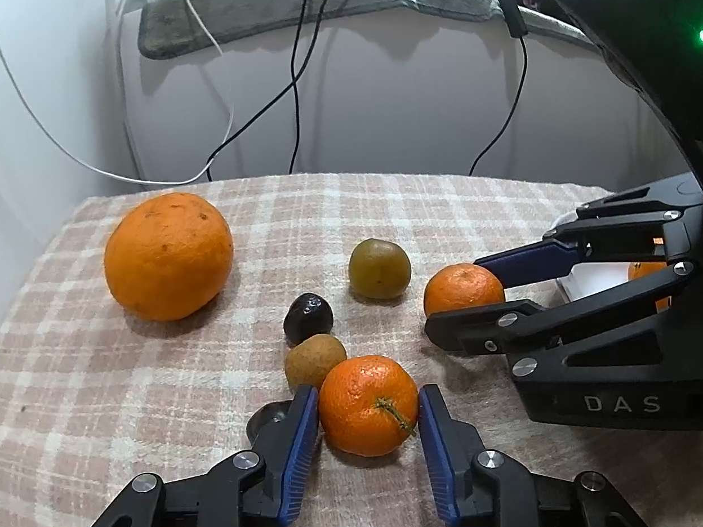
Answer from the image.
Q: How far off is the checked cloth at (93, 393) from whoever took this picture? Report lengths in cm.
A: Its depth is about 12.9 centimeters.
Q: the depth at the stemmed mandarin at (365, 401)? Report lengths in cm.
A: The stemmed mandarin at (365, 401) sits about 10.9 centimeters away.
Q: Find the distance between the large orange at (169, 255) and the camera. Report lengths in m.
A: Maybe 0.137 meters.
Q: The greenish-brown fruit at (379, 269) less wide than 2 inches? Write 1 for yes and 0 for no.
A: 1
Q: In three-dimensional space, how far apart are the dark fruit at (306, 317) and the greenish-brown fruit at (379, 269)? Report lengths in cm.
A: approx 4.4 centimeters
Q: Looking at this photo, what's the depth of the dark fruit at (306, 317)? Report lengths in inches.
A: Looks like 6.0 inches.
